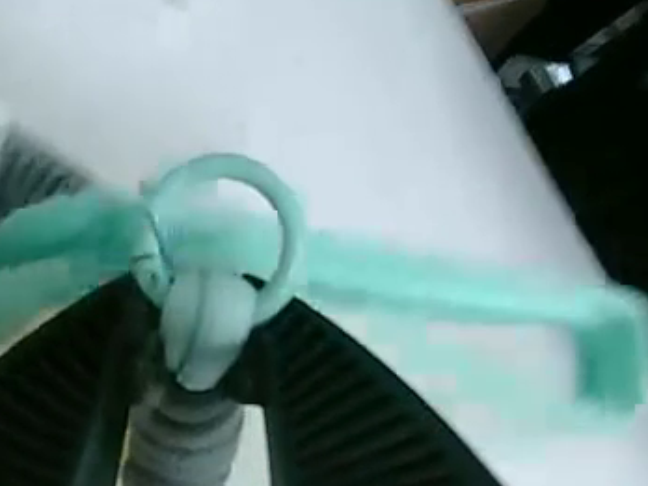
[request] Measure the surface at (x=315, y=131) to the surface at (x=641, y=79), straight line.
A. 30.5 cm
B. 17.6 cm
C. 52.9 cm
D. 10.1 cm
[reply] A.
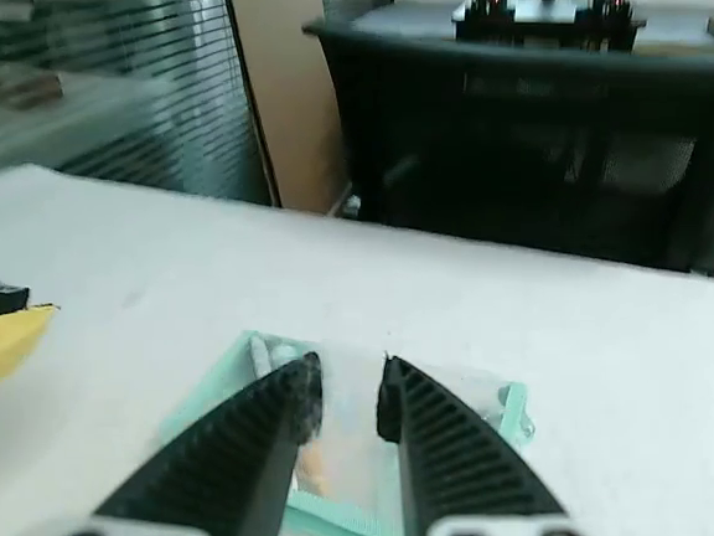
[request] Measure the surface at (x=434, y=137) to the surface at (x=708, y=490), straight line.
A. 11.0 cm
B. 5.4 cm
C. 22.5 cm
D. 46.0 cm
[reply] D.
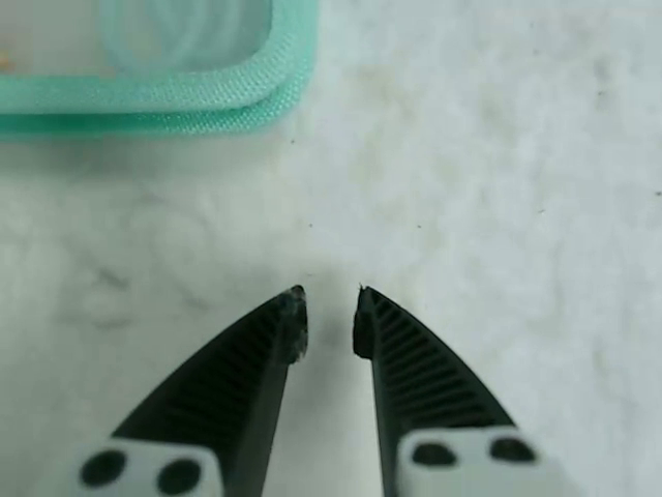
[request] Measure the surface at (x=383, y=174) to the surface at (x=342, y=292), straight line.
A. 7.6 cm
B. 4.6 cm
C. 12.6 cm
[reply] B.
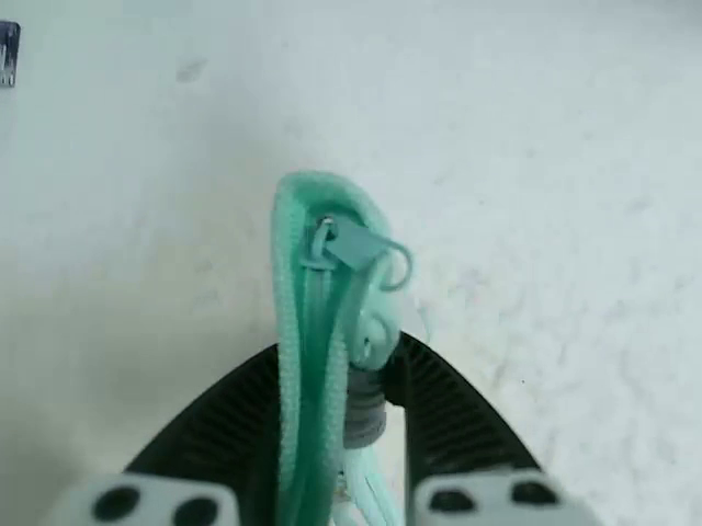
[request] Measure the surface at (x=476, y=149) to the surface at (x=619, y=387), straight line.
A. 4.7 cm
B. 16.1 cm
C. 29.8 cm
D. 8.7 cm
[reply] B.
